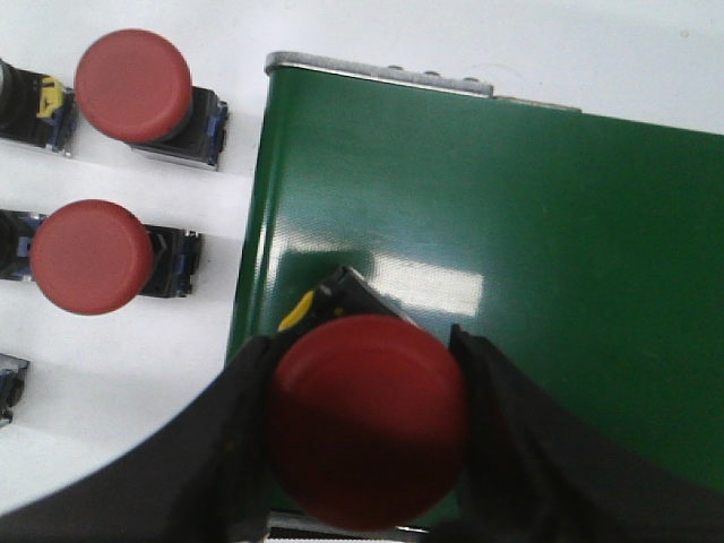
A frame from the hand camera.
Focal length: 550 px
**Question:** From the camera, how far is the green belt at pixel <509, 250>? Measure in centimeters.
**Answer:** 19.4cm

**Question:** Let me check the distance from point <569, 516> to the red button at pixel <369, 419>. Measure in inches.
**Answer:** 1.6in

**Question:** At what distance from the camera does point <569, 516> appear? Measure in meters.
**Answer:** 0.067m

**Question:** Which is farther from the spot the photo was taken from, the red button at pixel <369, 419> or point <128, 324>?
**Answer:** Point <128, 324>

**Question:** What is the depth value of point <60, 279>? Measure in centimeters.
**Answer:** 18.0cm

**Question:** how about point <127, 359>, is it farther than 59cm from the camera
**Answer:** No

